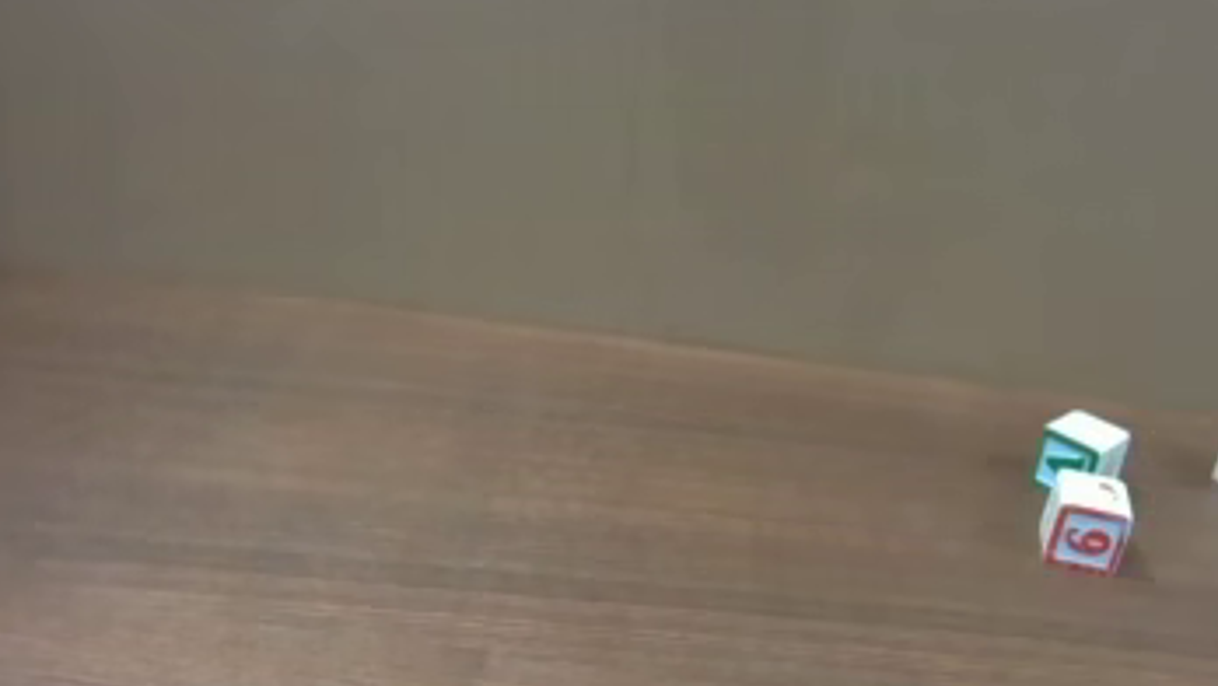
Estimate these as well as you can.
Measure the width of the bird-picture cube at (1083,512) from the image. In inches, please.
1.4 in
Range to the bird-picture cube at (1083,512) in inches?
18.2 in
